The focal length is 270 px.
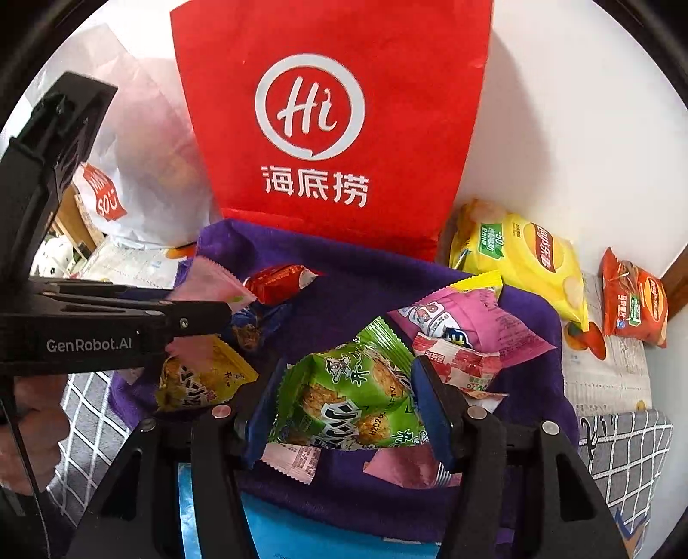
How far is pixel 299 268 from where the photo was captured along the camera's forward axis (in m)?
0.217

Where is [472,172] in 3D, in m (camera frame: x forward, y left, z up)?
(0.249, -0.136, 0.133)

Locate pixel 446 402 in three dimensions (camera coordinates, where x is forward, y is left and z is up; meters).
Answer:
(0.078, -0.032, -0.036)

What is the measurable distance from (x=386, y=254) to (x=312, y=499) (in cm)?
19.6

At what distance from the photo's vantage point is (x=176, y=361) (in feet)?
0.428

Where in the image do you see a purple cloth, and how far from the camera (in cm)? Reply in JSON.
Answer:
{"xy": [353, 275], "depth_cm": 24.4}

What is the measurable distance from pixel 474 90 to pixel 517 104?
0.424ft

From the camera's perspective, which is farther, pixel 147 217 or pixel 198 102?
pixel 147 217

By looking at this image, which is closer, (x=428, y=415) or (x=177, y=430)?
(x=177, y=430)

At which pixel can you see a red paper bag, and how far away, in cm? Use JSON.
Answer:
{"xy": [331, 121], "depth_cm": 15.4}

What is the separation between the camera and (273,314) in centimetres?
21.2

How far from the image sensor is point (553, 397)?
14.7 cm

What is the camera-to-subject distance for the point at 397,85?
0.400ft

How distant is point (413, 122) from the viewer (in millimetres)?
139

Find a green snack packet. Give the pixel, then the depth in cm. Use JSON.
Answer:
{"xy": [353, 396], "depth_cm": 9.8}

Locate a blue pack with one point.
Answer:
(310,533)

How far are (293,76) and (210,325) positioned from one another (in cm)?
16.6

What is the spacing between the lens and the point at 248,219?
25.1cm

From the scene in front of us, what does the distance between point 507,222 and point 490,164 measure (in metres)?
0.067

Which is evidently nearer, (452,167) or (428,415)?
(428,415)

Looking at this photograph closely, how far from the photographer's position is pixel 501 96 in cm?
17.1
